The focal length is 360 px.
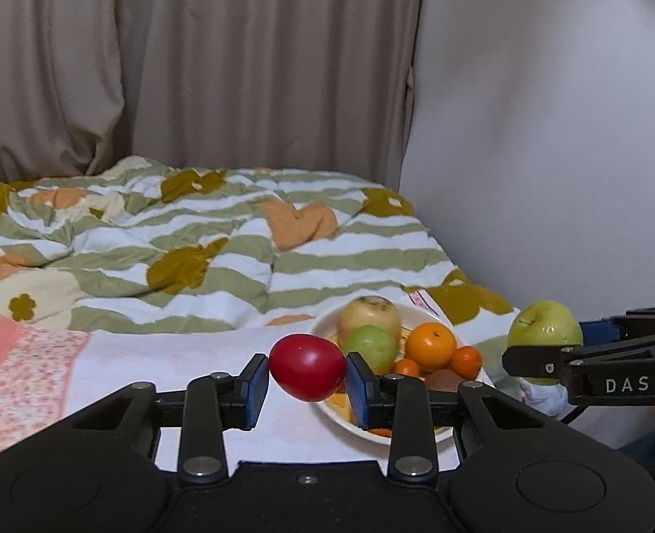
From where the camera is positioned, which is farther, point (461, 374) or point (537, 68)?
point (537, 68)

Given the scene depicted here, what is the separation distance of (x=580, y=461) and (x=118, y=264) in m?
0.86

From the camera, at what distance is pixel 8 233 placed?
2.224 feet

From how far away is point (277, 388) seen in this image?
35.0cm

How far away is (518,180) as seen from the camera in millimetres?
860

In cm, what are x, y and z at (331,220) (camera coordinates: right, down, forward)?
(1.2, -12.8, 99.9)

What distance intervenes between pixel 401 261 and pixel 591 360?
783mm

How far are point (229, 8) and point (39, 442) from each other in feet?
4.51

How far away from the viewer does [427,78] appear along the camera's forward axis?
1.17 meters

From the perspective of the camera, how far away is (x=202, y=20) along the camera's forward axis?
1007 millimetres

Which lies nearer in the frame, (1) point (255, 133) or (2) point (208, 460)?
(2) point (208, 460)

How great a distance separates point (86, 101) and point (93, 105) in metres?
0.03

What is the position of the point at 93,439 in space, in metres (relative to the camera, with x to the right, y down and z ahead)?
(-0.051, 0.037, 0.059)

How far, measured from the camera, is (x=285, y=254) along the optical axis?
0.89 meters

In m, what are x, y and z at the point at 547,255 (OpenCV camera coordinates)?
(0.560, -0.032, 0.793)

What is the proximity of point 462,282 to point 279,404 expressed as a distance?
529mm

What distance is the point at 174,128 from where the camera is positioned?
4.043ft

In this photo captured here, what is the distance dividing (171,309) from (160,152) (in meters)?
0.89

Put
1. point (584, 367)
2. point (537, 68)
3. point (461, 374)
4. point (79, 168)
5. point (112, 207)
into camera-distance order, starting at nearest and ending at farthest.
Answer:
1. point (584, 367)
2. point (461, 374)
3. point (537, 68)
4. point (112, 207)
5. point (79, 168)

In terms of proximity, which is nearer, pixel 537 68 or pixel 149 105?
pixel 537 68

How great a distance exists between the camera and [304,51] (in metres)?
1.17

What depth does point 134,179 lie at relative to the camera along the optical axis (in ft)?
3.42

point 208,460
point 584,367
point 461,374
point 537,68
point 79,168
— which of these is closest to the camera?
point 208,460
